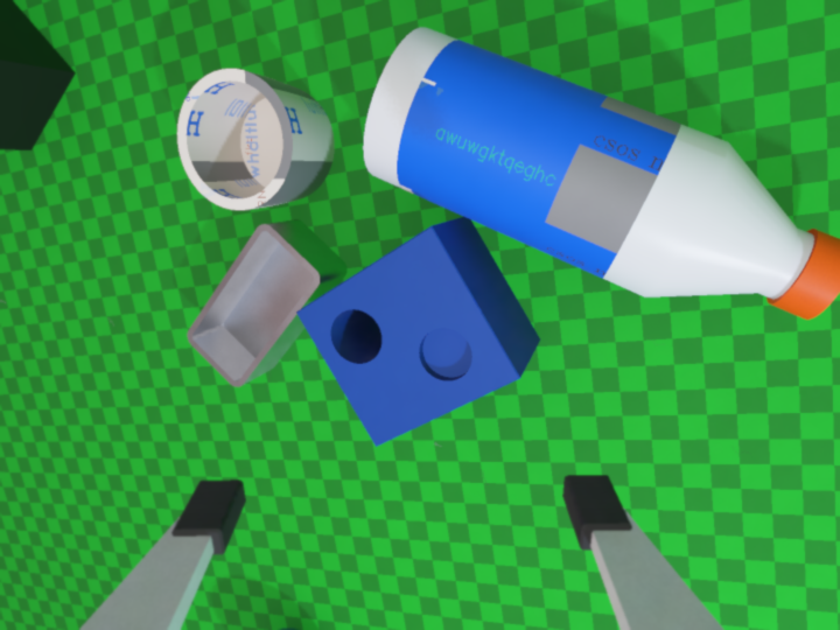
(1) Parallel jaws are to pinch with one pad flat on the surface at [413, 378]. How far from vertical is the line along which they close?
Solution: 0°
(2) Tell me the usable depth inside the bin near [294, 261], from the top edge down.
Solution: 27 mm
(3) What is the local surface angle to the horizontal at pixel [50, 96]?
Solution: 90°
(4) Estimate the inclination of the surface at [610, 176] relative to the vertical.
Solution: 80°
